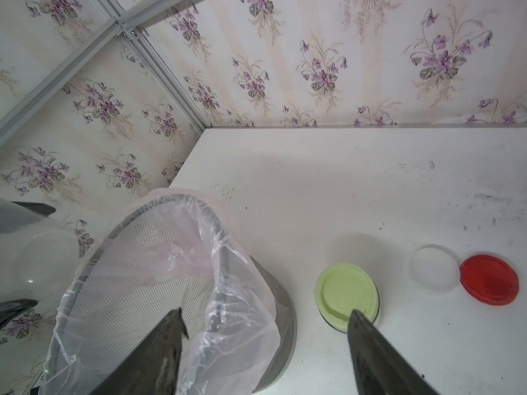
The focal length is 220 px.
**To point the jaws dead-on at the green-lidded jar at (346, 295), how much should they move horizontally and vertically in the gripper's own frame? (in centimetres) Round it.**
Shift 11 centimetres right and 16 centimetres down.

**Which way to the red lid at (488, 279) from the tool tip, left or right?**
Right, as far as I can tell.

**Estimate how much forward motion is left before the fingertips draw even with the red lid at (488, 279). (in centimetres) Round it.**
Something like 17 centimetres.

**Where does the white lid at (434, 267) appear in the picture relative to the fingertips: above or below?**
In the picture, the white lid at (434, 267) is above the fingertips.

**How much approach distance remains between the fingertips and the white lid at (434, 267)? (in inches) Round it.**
8 inches or so.

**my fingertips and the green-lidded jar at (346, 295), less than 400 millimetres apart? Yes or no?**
yes

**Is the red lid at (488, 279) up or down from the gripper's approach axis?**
Shift down.

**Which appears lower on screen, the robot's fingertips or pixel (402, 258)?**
The robot's fingertips are lower in the frame.

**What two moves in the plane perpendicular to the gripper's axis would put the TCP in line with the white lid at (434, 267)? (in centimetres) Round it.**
Move 27 centimetres right and 16 centimetres down.

